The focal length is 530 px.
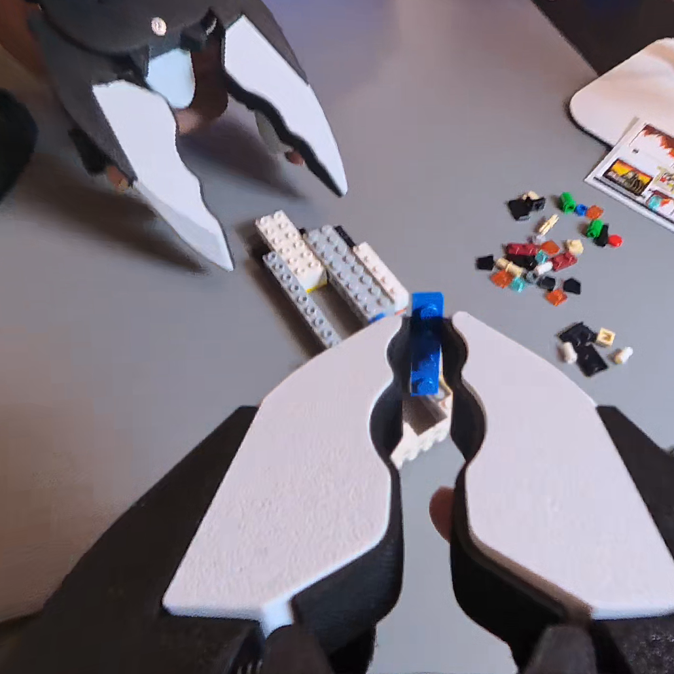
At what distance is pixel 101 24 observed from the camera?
25.1 centimetres

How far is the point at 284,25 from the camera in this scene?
1.408 feet

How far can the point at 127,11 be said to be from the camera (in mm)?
253

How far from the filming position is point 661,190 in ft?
1.03

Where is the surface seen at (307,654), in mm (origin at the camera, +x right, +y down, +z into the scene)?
(-2, 35, 58)

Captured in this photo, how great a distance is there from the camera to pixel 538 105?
0.37 metres

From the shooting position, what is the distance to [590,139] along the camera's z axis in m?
0.35

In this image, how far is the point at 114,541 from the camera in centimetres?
7.7

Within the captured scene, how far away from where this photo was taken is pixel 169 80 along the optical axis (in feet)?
0.95

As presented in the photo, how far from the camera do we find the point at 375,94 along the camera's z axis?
380 millimetres

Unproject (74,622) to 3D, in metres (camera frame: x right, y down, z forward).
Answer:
(-0.029, 0.034, 0.067)
